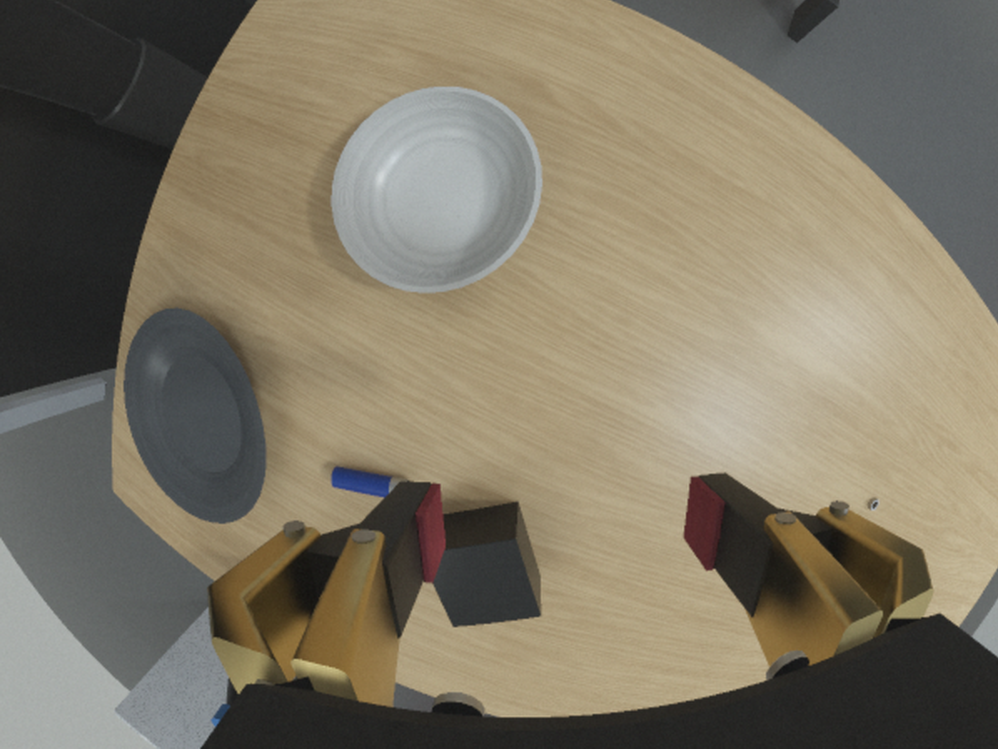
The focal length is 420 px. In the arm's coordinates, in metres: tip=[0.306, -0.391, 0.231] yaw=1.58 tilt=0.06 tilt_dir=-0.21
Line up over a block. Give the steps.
Block: pixel (488, 568)
Where the gripper would land: (548, 392)
Offset right in the image: about -0.035 m
Offset up in the image: about -0.091 m
Image right, in the arm's axes = (cos(yaw), sin(yaw)) = (cos(1.58), sin(1.58)) = (-0.009, 1.000)
Image up, in the arm's axes = (-sin(yaw), cos(yaw)) = (-1.000, -0.009)
Move = offset right * image right + offset up * image up = -0.035 * (-0.009, 1.000) + (-0.091) * (-1.000, -0.009) = (0.091, -0.034) m
Target = tip + move = (0.306, -0.391) + (0.091, -0.034) = (0.397, -0.425) m
Length of the move = sqrt(0.091^2 + (-0.034)^2) = 0.097 m
Already lined up (within 0.02 m)? 0.097 >= 0.02, so no
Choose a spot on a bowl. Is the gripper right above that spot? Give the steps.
Bowl: pixel (436, 189)
Where the gripper would land: (548, 392)
Offset right in the image: about -0.064 m
Offset up in the image: about 0.117 m
Image right, in the arm's axes = (cos(yaw), sin(yaw)) = (cos(1.58), sin(1.58)) = (-0.009, 1.000)
Image up, in the arm's axes = (-sin(yaw), cos(yaw)) = (-1.000, -0.009)
Move = offset right * image right + offset up * image up = -0.064 * (-0.009, 1.000) + 0.117 * (-1.000, -0.009) = (-0.116, -0.065) m
Target = tip + move = (0.306, -0.391) + (-0.116, -0.065) = (0.190, -0.456) m
Length of the move = sqrt((-0.116)^2 + (-0.065)^2) = 0.133 m
Lined up (within 0.02 m)? 0.133 >= 0.02, so no
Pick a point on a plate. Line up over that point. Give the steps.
Plate: pixel (194, 416)
Where the gripper would land: (548, 392)
Offset right in the image: about -0.264 m
Offset up in the image: about -0.025 m
Image right, in the arm's axes = (cos(yaw), sin(yaw)) = (cos(1.58), sin(1.58)) = (-0.009, 1.000)
Image up, in the arm's axes = (-sin(yaw), cos(yaw)) = (-1.000, -0.009)
Move = offset right * image right + offset up * image up = -0.264 * (-0.009, 1.000) + (-0.025) * (-1.000, -0.009) = (0.027, -0.264) m
Target = tip + move = (0.306, -0.391) + (0.027, -0.264) = (0.333, -0.655) m
Length of the move = sqrt(0.027^2 + (-0.264)^2) = 0.265 m
Already lined up (within 0.02 m)? 0.265 >= 0.02, so no
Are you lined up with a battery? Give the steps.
Battery: pixel (364, 481)
Where the gripper would land: (548, 392)
Offset right in the image: about -0.114 m
Offset up in the image: about -0.055 m
Image right, in the arm's axes = (cos(yaw), sin(yaw)) = (cos(1.58), sin(1.58)) = (-0.009, 1.000)
Image up, in the arm's axes = (-sin(yaw), cos(yaw)) = (-1.000, -0.009)
Move = offset right * image right + offset up * image up = -0.114 * (-0.009, 1.000) + (-0.055) * (-1.000, -0.009) = (0.056, -0.114) m
Target = tip + move = (0.306, -0.391) + (0.056, -0.114) = (0.362, -0.505) m
Length of the move = sqrt(0.056^2 + (-0.114)^2) = 0.127 m
Lined up (within 0.02 m)? 0.127 >= 0.02, so no
